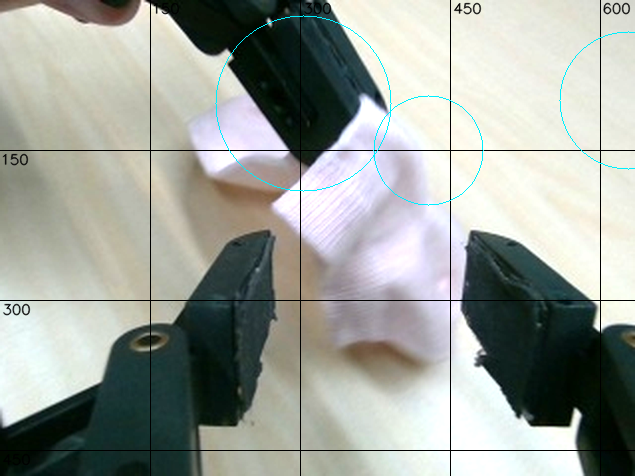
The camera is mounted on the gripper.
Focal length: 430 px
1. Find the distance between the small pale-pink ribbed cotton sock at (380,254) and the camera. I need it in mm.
125 millimetres
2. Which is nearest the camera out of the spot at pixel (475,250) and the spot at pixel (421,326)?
The spot at pixel (475,250)
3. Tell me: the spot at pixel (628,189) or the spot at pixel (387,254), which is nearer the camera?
The spot at pixel (387,254)
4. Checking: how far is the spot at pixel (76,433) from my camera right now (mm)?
63 millimetres
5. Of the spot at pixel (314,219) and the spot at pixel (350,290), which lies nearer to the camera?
The spot at pixel (314,219)
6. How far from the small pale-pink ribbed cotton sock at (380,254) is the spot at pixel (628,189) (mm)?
190 millimetres
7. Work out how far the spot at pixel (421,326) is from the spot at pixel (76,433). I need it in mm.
108 millimetres
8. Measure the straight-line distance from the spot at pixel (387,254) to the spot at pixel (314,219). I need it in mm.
32 millimetres
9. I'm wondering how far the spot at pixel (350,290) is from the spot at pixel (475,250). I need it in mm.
47 millimetres
